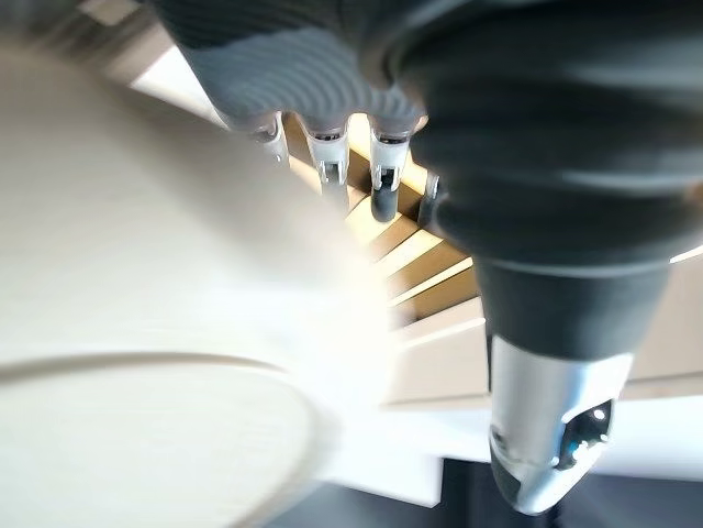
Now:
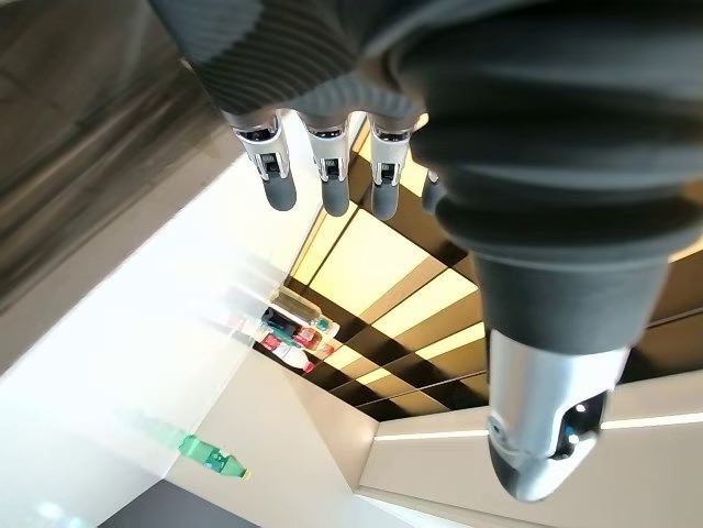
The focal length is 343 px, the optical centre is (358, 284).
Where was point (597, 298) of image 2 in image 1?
on the gripper
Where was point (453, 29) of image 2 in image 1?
on the gripper
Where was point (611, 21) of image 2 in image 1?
on the gripper
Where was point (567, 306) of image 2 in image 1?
on the gripper
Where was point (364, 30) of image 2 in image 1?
on the gripper
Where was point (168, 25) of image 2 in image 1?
on the gripper
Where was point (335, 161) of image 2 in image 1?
on the gripper
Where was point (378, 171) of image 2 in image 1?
on the gripper
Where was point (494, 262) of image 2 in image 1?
on the gripper
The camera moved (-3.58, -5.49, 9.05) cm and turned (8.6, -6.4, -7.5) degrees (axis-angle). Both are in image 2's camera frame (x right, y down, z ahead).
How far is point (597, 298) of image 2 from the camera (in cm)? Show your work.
Match in image 1: it moves with the camera, so can't triangulate
Depth by eye ≈ 6.1 cm
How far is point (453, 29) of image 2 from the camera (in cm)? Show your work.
Match in image 1: it moves with the camera, so can't triangulate
Depth by eye ≈ 5.3 cm
